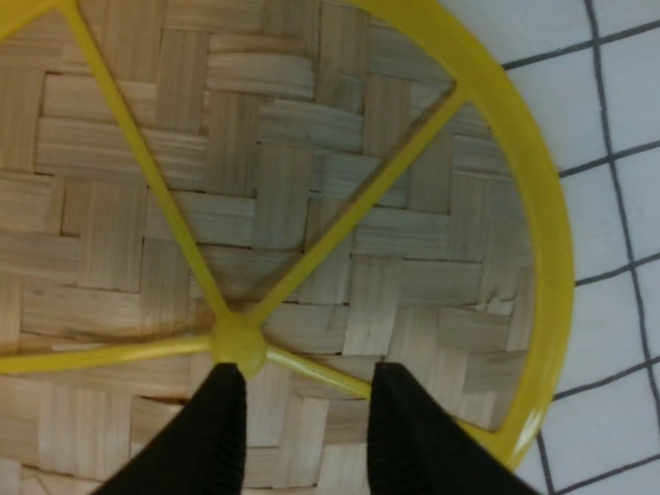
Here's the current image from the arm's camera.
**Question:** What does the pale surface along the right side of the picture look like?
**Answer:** It is white with a grid of dark lines.

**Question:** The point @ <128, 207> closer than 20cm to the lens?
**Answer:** Yes.

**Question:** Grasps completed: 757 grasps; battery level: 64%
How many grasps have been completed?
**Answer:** 757 grasps have been completed.

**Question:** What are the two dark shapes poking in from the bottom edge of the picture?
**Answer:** Black gripper fingers

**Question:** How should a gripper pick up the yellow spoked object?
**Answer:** Pinch it gently by a spoke or the rim, without squeezing hard enough to bend the thin parts.

